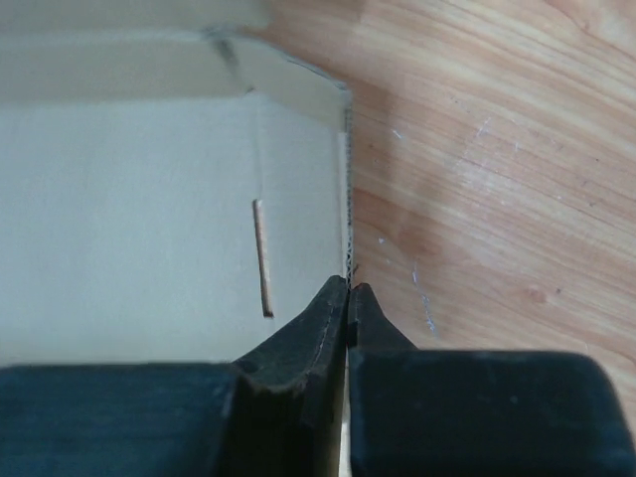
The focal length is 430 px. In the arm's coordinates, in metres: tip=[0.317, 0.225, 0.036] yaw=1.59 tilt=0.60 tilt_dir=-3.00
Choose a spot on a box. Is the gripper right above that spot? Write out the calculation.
Box: at (149, 136)
Spot straight below the gripper: (356, 266)
Error right in the picture ≈ -0.078 m
Error up in the picture ≈ 0.052 m
Picture right, in the arm's axes = (cos(yaw), sin(yaw)) = (cos(1.59), sin(1.59)) = (-0.019, 1.000)
Picture up, in the arm's axes = (-sin(yaw), cos(yaw)) = (-1.000, -0.019)
Move = error right · picture right + error up · picture up = -0.078 · (-0.019, 1.000) + 0.052 · (-1.000, -0.019) = (-0.051, -0.079) m
Goal = tip + move = (0.317, 0.225) + (-0.051, -0.079) = (0.266, 0.146) m
Length of the move = √((-0.051)² + (-0.079)²) = 0.094 m
Lined up (within 0.02 m)? 0.094 ≥ 0.02, so no
